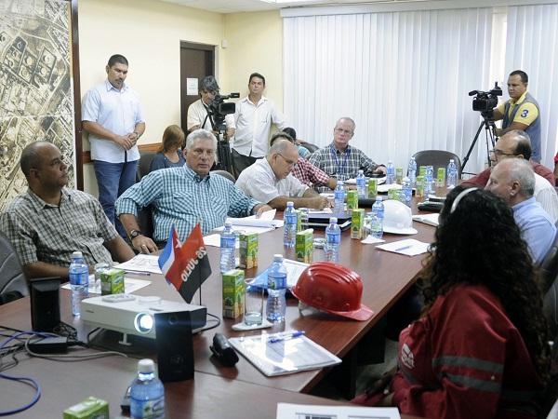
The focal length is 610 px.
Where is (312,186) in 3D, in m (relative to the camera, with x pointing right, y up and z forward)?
(0.27, 0.18, 4.83)

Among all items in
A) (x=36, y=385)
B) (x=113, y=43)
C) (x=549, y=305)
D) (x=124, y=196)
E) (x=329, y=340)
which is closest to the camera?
(x=36, y=385)

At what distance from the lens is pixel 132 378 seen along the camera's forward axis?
4.86ft

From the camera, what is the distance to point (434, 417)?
1.43 meters

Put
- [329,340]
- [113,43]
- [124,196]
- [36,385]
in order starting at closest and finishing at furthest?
[36,385] < [329,340] < [124,196] < [113,43]

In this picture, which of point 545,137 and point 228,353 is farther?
point 545,137

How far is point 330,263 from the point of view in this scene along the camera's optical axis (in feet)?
6.86

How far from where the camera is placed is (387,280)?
7.79 ft

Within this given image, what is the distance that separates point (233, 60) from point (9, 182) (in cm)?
361

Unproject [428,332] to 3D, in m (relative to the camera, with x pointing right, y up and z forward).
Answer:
(0.37, -0.31, 1.51)

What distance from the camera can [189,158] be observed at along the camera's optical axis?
3441 mm

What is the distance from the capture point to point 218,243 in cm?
286

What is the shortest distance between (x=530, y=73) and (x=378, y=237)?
3894 millimetres

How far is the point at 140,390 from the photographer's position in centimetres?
124

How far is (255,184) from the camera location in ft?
12.9

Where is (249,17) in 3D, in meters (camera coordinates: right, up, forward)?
(-0.35, 2.28, 7.22)

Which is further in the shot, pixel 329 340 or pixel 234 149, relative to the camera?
pixel 234 149

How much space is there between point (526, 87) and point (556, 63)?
14.6 inches

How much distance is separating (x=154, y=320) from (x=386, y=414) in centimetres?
60

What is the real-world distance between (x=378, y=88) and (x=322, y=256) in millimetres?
4428

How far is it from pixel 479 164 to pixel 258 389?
5522 mm

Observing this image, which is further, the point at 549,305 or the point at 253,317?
the point at 549,305

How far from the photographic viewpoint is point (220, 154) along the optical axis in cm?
635
